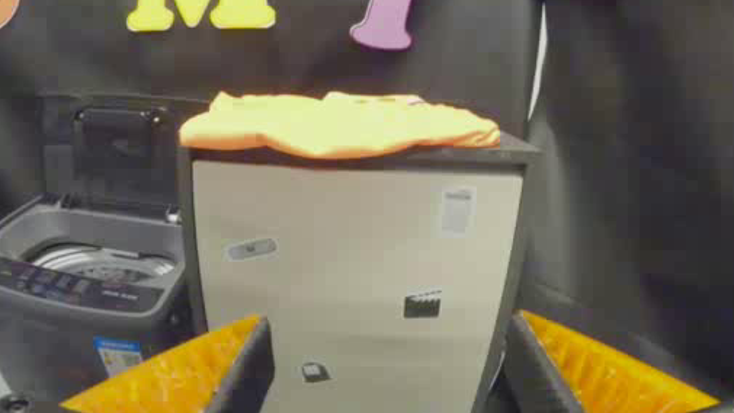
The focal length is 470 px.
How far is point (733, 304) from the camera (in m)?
0.487
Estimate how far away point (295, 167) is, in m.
0.449
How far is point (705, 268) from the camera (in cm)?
54.9
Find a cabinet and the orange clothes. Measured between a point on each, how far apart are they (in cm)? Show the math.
Cabinet: pixel (353, 307), depth ≈ 47.8 cm
Orange clothes: pixel (340, 124), depth ≈ 51.0 cm
Difference in the image plane ≈ 22.9 cm
Depth difference = 51.0 - 47.8 = 3.2 cm
Straight-line distance = √(difference in the image plane² + depth difference²) = √(22.9² + 3.2²) = 23.1 cm
